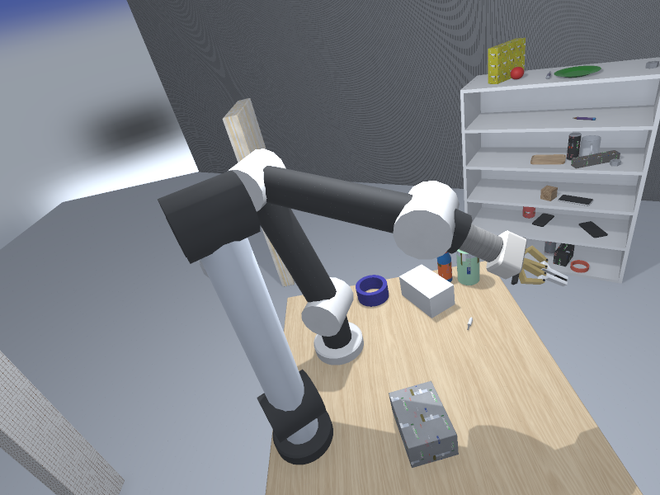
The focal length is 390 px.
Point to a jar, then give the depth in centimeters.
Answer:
(468, 268), 117.2 centimeters

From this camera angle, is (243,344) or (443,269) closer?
(243,344)

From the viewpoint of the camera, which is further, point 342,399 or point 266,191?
point 342,399

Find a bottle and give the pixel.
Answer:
(445, 266)

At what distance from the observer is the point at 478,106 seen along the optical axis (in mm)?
2233

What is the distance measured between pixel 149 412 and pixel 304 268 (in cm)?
165.5

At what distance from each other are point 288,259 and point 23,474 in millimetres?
2030

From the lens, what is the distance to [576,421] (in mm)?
803

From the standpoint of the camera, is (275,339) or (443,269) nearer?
(275,339)

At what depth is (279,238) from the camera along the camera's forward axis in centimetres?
90.1

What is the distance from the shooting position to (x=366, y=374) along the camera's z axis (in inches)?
40.02

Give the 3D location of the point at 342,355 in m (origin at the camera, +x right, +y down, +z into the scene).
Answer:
(0.034, 0.290, 1.043)

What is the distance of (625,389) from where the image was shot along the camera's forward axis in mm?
1612

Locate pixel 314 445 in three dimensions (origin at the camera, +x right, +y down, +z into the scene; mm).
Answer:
(-33, 433, 844)

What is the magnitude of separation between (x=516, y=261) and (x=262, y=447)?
1502mm

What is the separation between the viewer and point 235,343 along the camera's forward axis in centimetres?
236.2

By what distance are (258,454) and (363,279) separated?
1026 millimetres

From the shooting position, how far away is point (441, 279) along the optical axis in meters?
1.149

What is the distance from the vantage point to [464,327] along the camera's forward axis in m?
1.075

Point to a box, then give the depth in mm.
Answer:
(423, 424), 792 mm
